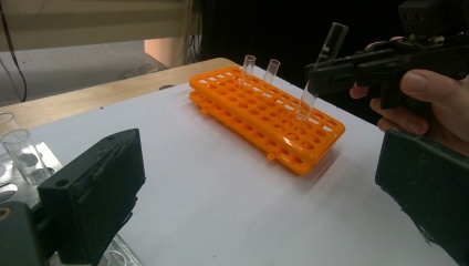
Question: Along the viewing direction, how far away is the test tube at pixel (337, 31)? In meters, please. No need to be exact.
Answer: 0.22 meters

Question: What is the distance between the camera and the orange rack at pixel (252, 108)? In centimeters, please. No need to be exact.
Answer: 37 centimeters

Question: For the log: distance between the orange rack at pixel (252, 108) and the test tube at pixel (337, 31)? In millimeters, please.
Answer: 169 millimeters

